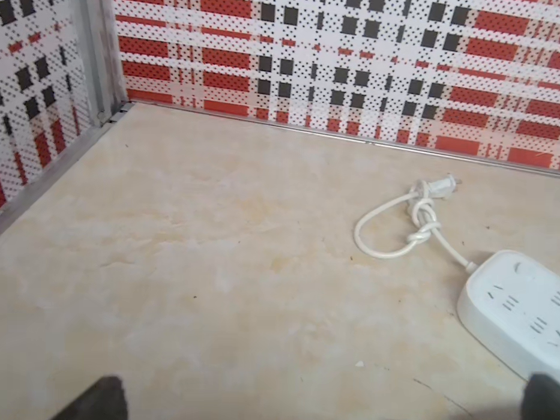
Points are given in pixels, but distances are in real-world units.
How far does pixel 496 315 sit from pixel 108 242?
340mm

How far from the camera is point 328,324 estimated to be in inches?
13.38

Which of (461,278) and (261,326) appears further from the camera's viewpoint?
(461,278)

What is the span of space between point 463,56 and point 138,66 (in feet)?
1.517

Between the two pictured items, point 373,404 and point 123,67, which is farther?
point 123,67

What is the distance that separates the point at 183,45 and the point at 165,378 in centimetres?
42.4

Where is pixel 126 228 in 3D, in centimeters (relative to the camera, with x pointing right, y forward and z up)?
(-14.3, 40.7, -1.4)

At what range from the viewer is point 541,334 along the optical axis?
12.07 inches

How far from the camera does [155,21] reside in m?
0.554

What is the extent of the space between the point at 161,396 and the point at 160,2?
1.491ft

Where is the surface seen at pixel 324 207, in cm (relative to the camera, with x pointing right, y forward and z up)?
(5.2, 44.9, 0.4)

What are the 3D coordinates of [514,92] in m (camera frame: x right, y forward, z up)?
(0.338, 0.538, 0.158)

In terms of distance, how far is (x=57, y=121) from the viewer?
1.787 ft

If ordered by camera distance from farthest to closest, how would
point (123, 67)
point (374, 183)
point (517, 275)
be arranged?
point (123, 67) > point (374, 183) > point (517, 275)

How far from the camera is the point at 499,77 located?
52.8 centimetres

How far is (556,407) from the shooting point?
0.262 feet

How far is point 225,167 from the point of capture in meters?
0.488

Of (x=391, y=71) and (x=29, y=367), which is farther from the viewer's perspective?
(x=391, y=71)

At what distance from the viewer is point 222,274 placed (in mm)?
373

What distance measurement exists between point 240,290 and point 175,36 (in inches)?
14.57

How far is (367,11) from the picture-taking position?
19.83 inches

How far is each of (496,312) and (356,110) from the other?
1.174ft

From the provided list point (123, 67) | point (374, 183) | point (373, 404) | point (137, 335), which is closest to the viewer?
point (373, 404)
